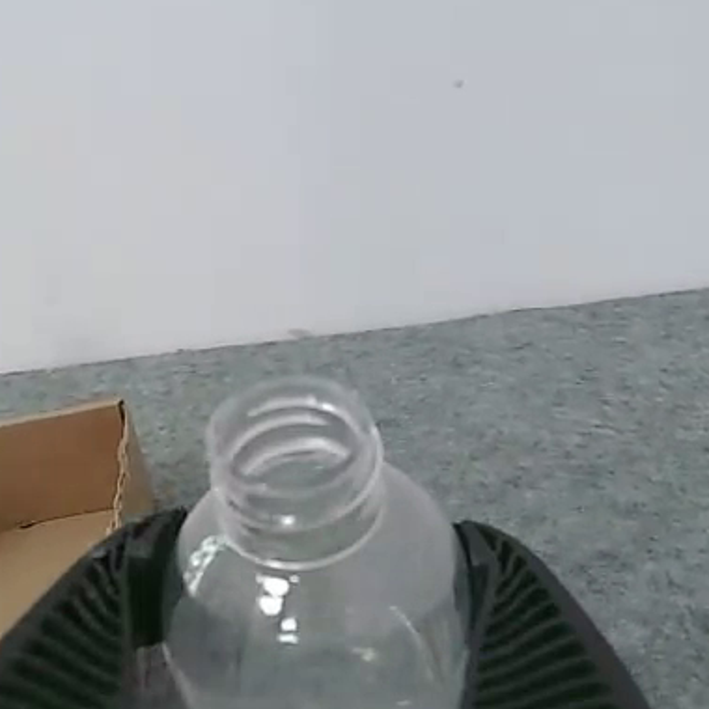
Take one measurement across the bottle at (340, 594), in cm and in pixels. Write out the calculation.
Real size ≈ 4.0 cm
Edge pixels: (172, 594), (465, 594)
Size in pixels = 465 - 172 = 293 px
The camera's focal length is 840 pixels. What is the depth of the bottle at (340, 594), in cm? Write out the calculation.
Distance from the camera = focal length * real size / size in pixels = 840 * 4.0 / 293 = 11.5 cm
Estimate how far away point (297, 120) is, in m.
0.432
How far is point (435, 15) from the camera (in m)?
0.407
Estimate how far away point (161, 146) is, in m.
0.438
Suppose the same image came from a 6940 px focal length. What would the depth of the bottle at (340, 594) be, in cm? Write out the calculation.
Distance from the camera = focal length * real size / size in pixels = 6940 * 4.0 / 293 = 94.7 cm
